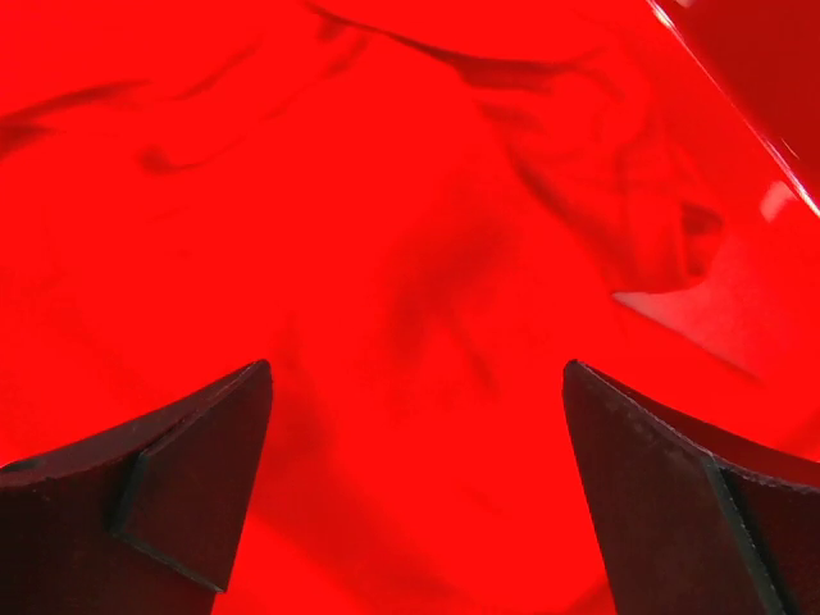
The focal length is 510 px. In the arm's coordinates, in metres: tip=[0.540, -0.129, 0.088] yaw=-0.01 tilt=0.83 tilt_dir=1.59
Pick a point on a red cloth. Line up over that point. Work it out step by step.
Red cloth: pixel (397, 201)
Spot straight below the gripper: (420, 351)
Offset right in the picture ≈ -0.010 m
Offset up in the picture ≈ 0.062 m
Picture right, in the arm's axes = (cos(yaw), sin(yaw)) = (cos(-0.01), sin(-0.01)) = (1.000, -0.010)
Picture up, in the arm's axes = (-sin(yaw), cos(yaw)) = (0.010, 1.000)
Move = offset right · picture right + offset up · picture up = -0.010 · (1.000, -0.010) + 0.062 · (0.010, 1.000) = (-0.009, 0.062) m
Target = tip + move = (0.540, -0.129) + (-0.009, 0.062) = (0.531, -0.067) m
Length of the move = √((-0.009)² + 0.062²) = 0.063 m
Lined up to begin with (within 0.02 m)? 0.063 ≥ 0.02, so no
